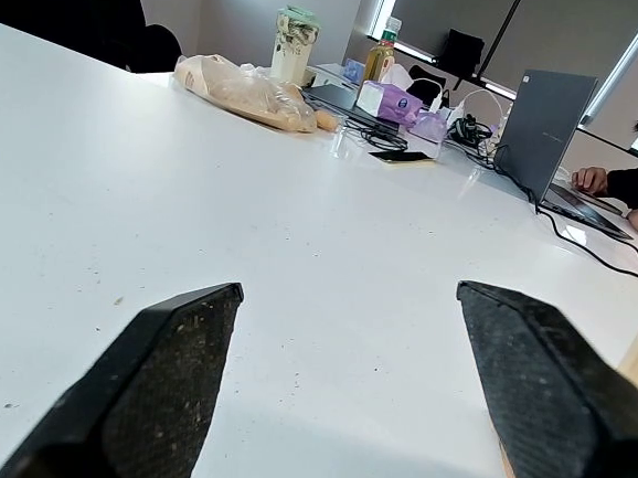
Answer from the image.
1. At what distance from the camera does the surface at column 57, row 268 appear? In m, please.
Roughly 0.173m from the viewpoint.
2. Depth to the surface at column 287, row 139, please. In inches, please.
Approximately 19.3in.
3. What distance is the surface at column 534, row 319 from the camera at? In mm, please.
Approximately 62mm.
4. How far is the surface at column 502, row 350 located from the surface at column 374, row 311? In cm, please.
Just about 15.3cm.
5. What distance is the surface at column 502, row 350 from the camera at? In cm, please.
6.9cm from the camera.
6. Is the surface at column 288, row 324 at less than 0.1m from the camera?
No
